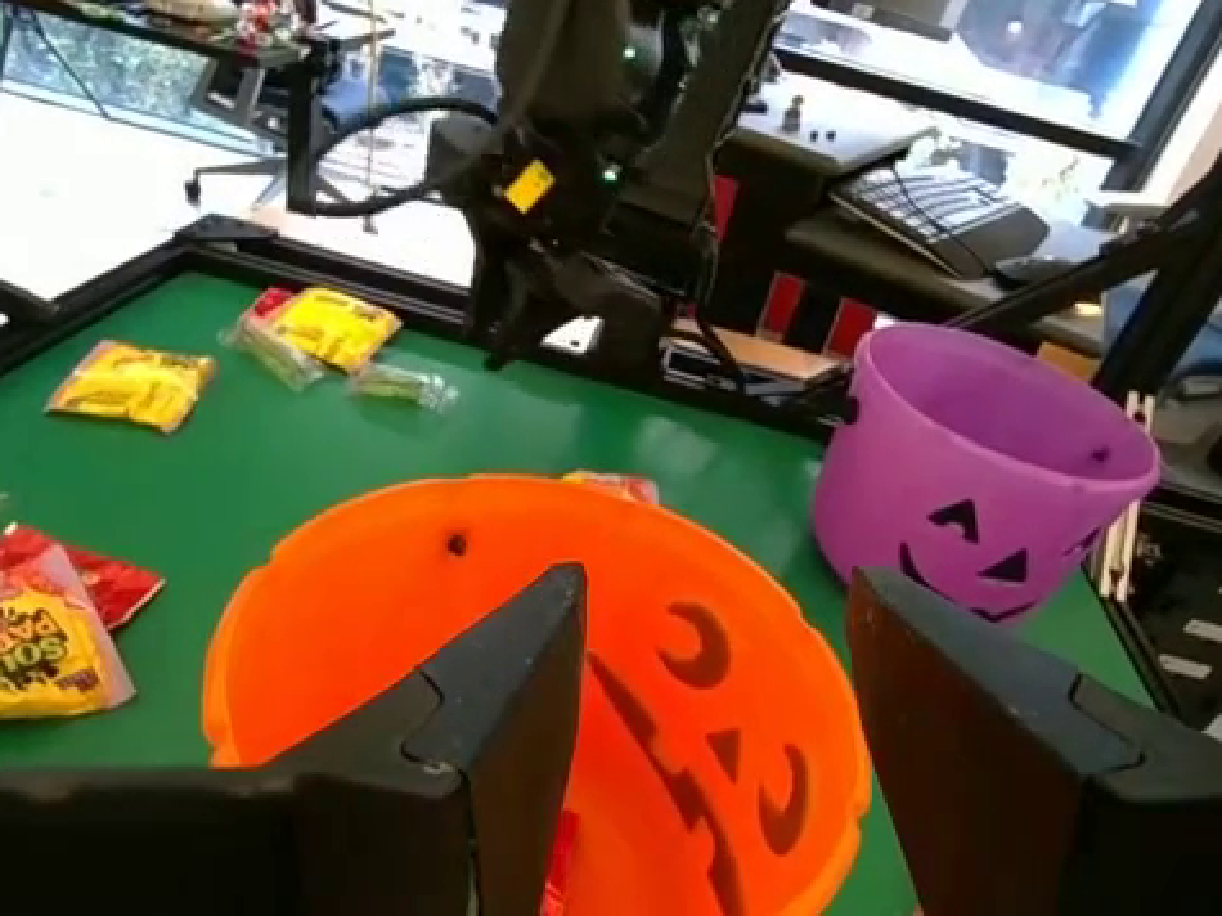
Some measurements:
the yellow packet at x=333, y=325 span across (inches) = 3.1
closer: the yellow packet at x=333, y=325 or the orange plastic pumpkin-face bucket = orange plastic pumpkin-face bucket
